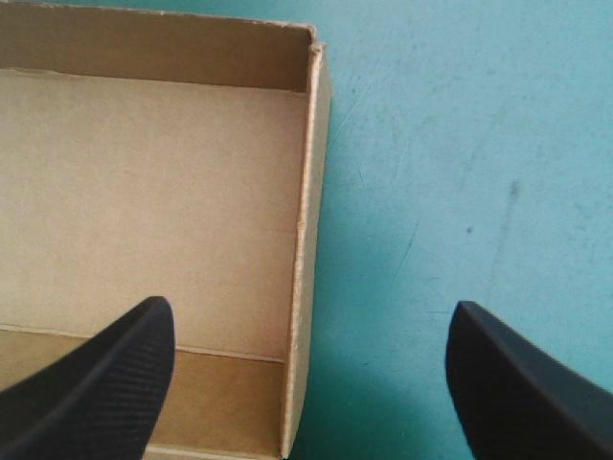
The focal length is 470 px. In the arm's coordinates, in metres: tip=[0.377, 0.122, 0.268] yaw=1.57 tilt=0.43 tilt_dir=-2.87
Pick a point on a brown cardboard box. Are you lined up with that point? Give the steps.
Brown cardboard box: pixel (163, 134)
Where the gripper would land: (339, 273)
Offset right in the image ≈ -0.119 m
Offset up in the image ≈ 0.089 m
Image right, in the arm's axes = (cos(yaw), sin(yaw)) = (cos(1.57), sin(1.57)) = (0.001, 1.000)
Image up, in the arm's axes = (-sin(yaw), cos(yaw)) = (-1.000, 0.001)
Move = offset right × image right + offset up × image up = -0.119 × (0.001, 1.000) + 0.089 × (-1.000, 0.001) = (-0.089, -0.119) m
Goal = tip + move = (0.377, 0.122) + (-0.089, -0.119) = (0.288, 0.003) m
Length of the move = √((-0.089)² + (-0.119)²) = 0.149 m
Lined up (within 0.02 m)? 0.149 ≥ 0.02, so no
